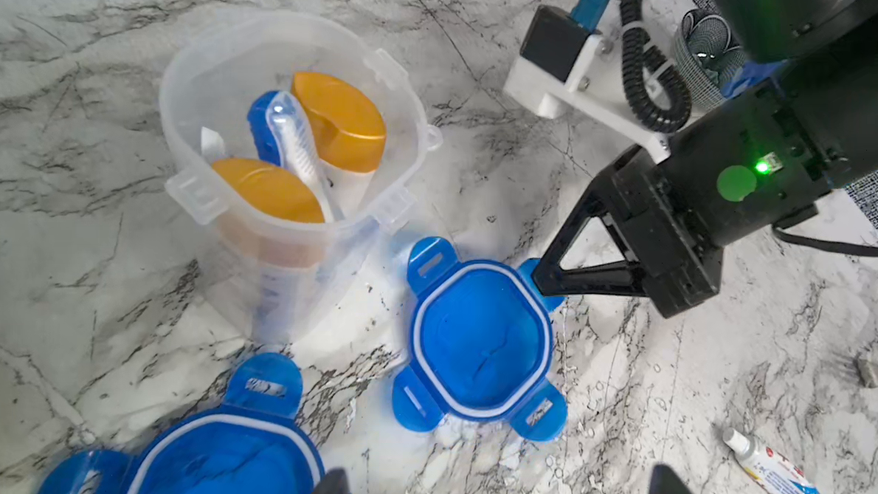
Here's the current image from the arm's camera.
Align with the filled jar located at (295, 157): left or right?
left
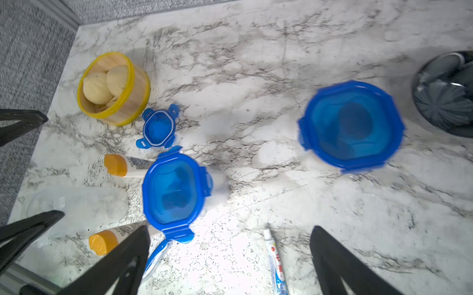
Align with the yellow bamboo steamer located at (133, 99): left or right?
left
